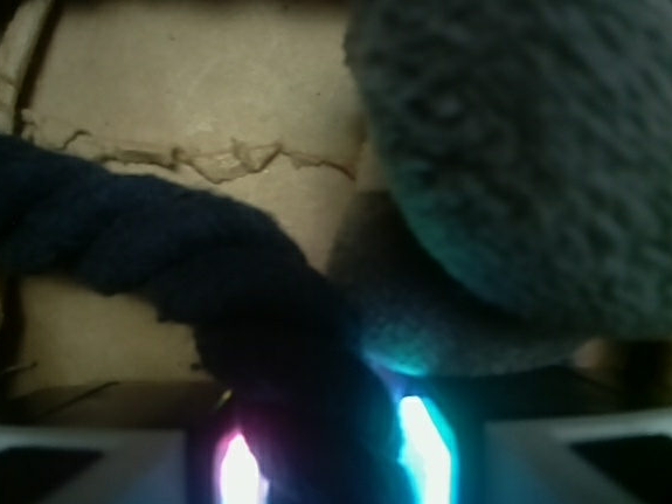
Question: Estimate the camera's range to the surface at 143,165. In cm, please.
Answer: 6 centimeters

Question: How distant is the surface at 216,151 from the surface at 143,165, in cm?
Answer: 1 centimeter

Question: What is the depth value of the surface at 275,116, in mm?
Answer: 58 millimeters

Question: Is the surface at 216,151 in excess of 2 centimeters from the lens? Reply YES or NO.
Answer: YES

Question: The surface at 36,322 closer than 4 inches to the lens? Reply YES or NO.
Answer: YES

